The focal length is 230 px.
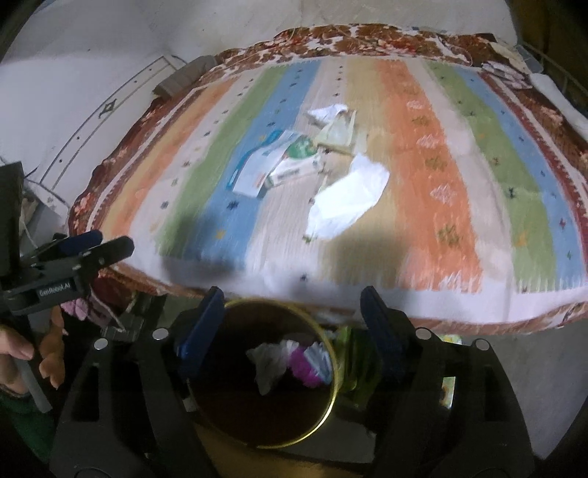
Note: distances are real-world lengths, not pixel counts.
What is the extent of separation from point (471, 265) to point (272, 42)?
129.9 cm

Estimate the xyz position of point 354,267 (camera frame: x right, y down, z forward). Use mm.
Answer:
(76, 43, 265)

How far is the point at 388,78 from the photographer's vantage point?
19.61 inches

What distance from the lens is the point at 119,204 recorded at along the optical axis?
508 mm

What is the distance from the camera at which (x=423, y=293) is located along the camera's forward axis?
234 mm

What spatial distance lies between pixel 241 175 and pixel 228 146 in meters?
0.15

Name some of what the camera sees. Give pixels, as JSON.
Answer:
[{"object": "bin", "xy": [333, 382]}]

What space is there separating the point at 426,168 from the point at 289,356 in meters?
0.47

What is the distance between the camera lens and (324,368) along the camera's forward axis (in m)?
0.40

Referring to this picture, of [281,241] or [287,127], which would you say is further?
[287,127]

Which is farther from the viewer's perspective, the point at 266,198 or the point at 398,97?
the point at 398,97

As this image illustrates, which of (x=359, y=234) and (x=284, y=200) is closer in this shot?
(x=359, y=234)

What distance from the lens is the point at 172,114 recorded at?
781 millimetres

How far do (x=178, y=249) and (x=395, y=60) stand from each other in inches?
35.46

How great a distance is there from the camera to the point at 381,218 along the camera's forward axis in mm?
281

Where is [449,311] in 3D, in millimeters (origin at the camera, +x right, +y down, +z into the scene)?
(199, 100, 221)

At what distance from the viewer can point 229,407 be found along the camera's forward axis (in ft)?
1.01

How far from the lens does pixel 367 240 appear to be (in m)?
0.27
